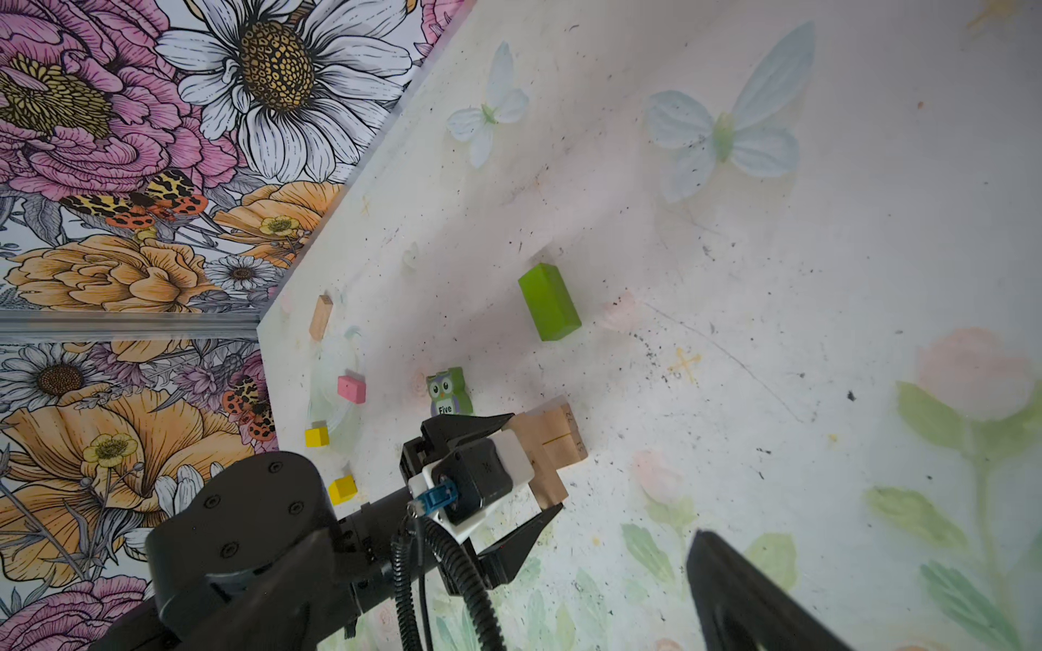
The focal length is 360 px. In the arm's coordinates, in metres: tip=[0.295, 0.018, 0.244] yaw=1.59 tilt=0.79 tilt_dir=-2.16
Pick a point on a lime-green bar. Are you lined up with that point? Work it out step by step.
Lime-green bar: at (548, 301)
Going straight down, the gripper lands at: (704, 403)
Error right in the image ≈ -0.119 m
Error up in the image ≈ 0.074 m
Image right, in the arm's axes = (cos(yaw), sin(yaw)) = (cos(1.59), sin(1.59)) = (-0.019, 1.000)
Image up, in the arm's axes = (-sin(yaw), cos(yaw)) = (-1.000, -0.019)
Move = error right × image right + error up × image up = -0.119 × (-0.019, 1.000) + 0.074 × (-1.000, -0.019) = (-0.072, -0.120) m
Target = tip + move = (0.295, 0.018) + (-0.072, -0.120) = (0.223, -0.102) m
Length of the move = √((-0.072)² + (-0.120)²) = 0.140 m
Lined up (within 0.02 m)? 0.140 ≥ 0.02, so no
